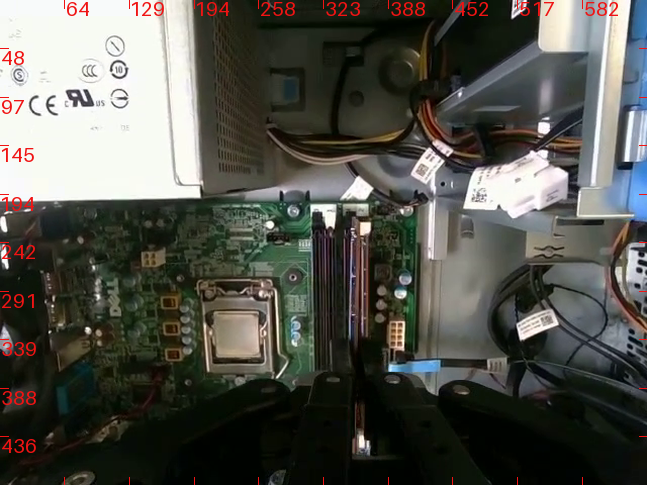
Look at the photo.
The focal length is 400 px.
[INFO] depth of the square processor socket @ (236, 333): 26.5 cm.
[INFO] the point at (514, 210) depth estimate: 13.8 cm.
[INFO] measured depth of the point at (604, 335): 28.1 cm.
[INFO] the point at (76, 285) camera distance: 26.7 cm.
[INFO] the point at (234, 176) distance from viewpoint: 15.2 cm.
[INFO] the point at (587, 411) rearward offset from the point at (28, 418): 5.3 cm.
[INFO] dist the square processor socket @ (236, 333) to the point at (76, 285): 11.3 cm.
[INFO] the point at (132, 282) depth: 25.7 cm.
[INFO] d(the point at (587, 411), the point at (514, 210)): 20.3 cm.
